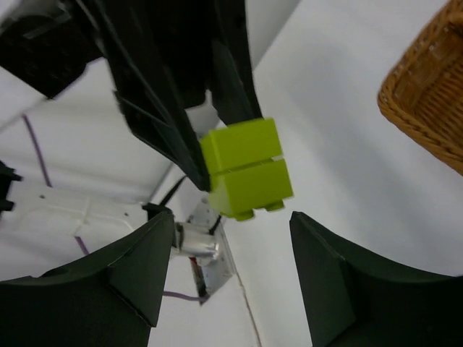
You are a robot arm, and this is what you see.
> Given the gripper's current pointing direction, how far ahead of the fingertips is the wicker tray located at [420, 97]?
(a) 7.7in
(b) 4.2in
a
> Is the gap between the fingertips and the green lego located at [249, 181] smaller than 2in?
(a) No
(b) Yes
b
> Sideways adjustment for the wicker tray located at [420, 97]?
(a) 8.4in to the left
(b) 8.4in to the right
b
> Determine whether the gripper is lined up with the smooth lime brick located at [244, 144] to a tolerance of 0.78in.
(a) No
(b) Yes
a
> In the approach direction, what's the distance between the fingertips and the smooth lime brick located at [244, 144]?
0.6in.
